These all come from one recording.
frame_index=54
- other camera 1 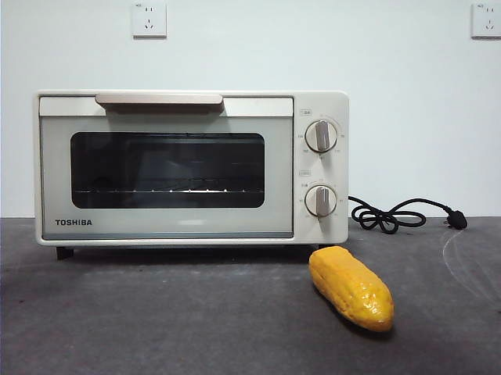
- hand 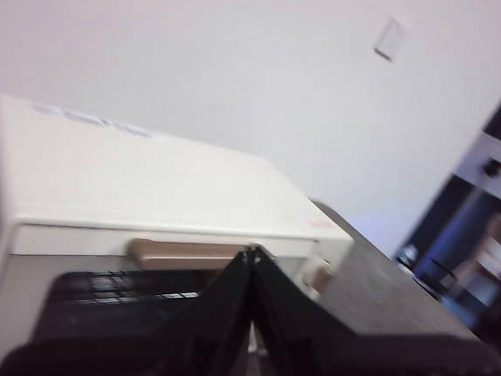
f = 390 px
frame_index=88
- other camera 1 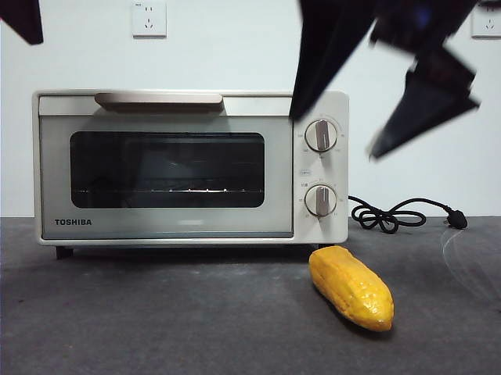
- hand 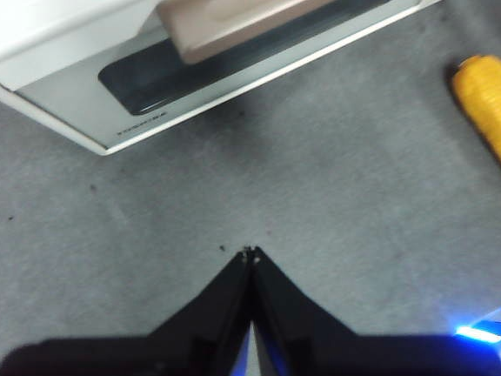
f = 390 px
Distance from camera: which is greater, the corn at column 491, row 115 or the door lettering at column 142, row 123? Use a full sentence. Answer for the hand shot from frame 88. Of the corn at column 491, row 115 and the door lettering at column 142, row 123, the one with the larger depth is the corn.
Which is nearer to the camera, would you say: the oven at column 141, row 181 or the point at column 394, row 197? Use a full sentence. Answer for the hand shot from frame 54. Of the oven at column 141, row 181 and the point at column 394, row 197, the shallower in depth is the oven at column 141, row 181.
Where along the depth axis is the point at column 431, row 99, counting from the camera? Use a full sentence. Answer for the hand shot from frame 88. The distance from the camera to the point at column 431, row 99 is 36.8 cm.
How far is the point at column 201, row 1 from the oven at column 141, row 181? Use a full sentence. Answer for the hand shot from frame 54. A string stretched from the point at column 201, row 1 to the oven at column 141, row 181 would measure 49.6 cm.
